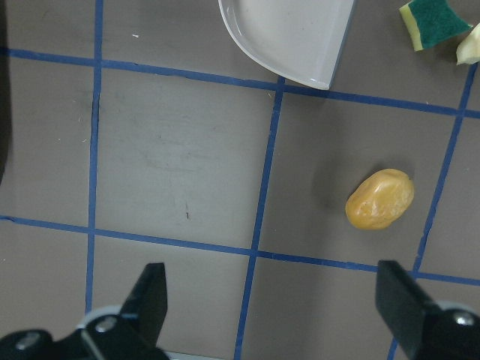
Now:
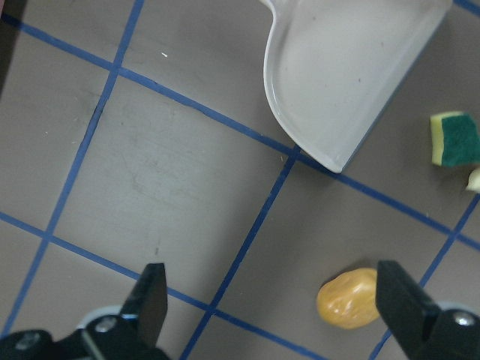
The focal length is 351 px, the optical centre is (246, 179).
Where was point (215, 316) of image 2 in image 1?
[260, 258]
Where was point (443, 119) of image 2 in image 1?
[410, 5]
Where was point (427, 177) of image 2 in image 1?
[415, 66]
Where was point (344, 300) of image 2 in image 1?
[369, 202]
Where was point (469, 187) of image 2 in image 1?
[459, 62]
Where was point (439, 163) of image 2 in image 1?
[421, 48]
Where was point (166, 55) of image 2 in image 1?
[137, 36]
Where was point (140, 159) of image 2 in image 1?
[145, 137]
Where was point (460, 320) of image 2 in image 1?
on the gripper
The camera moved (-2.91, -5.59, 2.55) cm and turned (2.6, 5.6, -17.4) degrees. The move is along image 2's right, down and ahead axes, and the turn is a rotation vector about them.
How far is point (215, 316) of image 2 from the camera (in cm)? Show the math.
Match in image 1: (260, 258)
Lens distortion: small
Corrected for the turn = (260, 258) rotated by (-2.6, -5.6, 17.4) degrees = (199, 270)
Shift in y = 270 - 316 = -46 px
Pixels from centre = 270 - 179 = 91 px
Depth = (focal length × move down - pixels from centre × move ahead) / shift = (351 × (-5.59) - 91 × 2.55) / (-46) = (-1962.09 - 232.05) / (-46) = -2194.14 / (-46) = 47.7 cm
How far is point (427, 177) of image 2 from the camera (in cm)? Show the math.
Match in image 1: (415, 66)
Lens distortion: small
Corrected for the turn = (415, 66) rotated by (-2.6, -5.6, 17.4) degrees = (395, 135)
Shift in y = 135 - 177 = -42 px
Pixels from centre = 135 - 179 = -44 px
Depth = (focal length × move down - pixels from centre × move ahead) / shift = (351 × (-5.59) - (-44) × 2.55) / (-42) = (-1962.09 - (-112.2)) / (-42) = -1849.89 / (-42) = 44.0 cm
